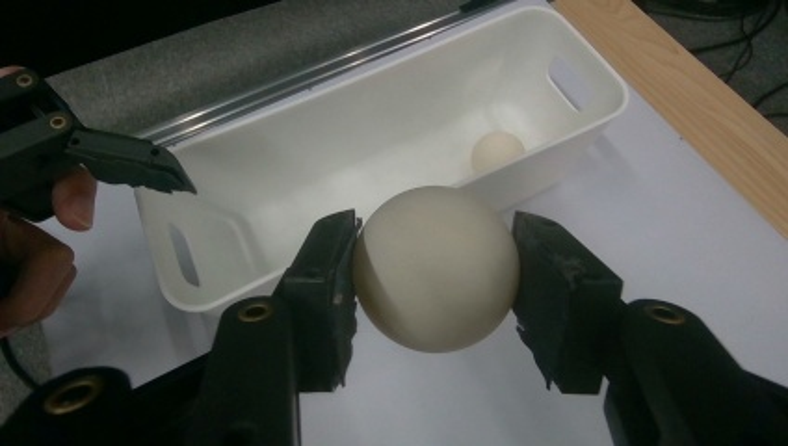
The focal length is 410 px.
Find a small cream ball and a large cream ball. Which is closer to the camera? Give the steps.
Small cream ball: pixel (499, 147), depth ≈ 28.9 cm
Large cream ball: pixel (435, 264), depth ≈ 8.7 cm
Depths: 8.7 < 28.9
Closer: large cream ball
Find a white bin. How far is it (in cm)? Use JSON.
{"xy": [370, 136], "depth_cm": 29.7}
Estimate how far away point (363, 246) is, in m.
0.092
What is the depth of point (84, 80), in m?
1.214
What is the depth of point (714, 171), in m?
0.319
